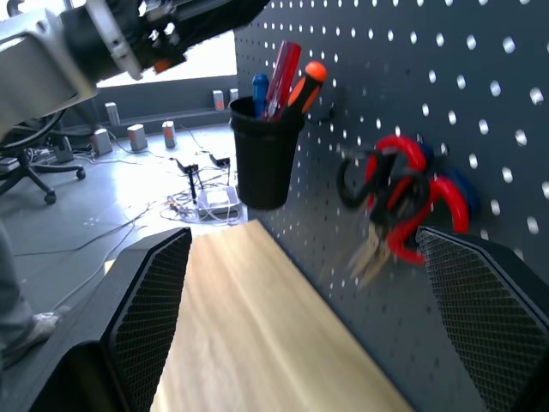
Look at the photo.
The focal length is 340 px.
viewer distance to the screwdriver located at x=305, y=92 (cm) = 31
the screwdriver located at x=305, y=92 major axis length (cm) = 5
width (the screwdriver located at x=305, y=92) (cm) = 2
